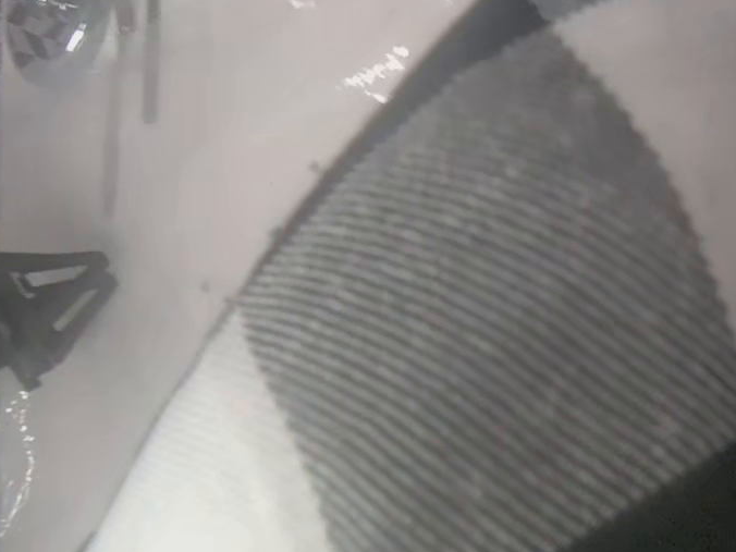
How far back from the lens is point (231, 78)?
Approximately 51.2 cm.
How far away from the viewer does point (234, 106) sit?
50.7 cm.
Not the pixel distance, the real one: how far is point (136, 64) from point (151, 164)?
The distance is about 8.0 cm.
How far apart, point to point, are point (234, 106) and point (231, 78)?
1.9 cm or so.
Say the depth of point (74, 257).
It's 56.5 cm away.
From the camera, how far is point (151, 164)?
It's roughly 55.1 cm from the lens.
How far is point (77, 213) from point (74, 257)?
Roughly 5.1 cm in a straight line.
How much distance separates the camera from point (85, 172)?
Somewhere near 60.3 cm.
